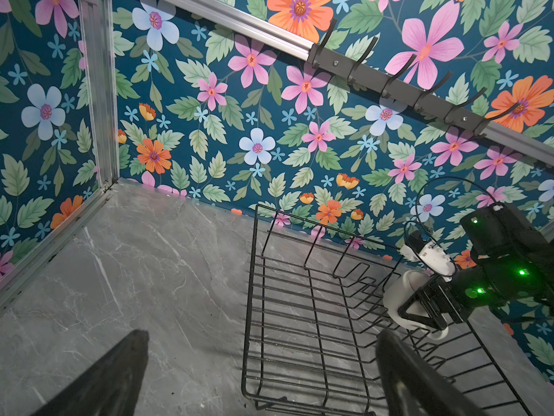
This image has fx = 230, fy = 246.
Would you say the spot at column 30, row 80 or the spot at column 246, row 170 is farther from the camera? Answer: The spot at column 246, row 170 is deeper.
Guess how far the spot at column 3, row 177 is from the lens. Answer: Roughly 33.6 centimetres from the viewpoint.
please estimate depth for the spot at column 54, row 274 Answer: I'd estimate 36.0 centimetres.
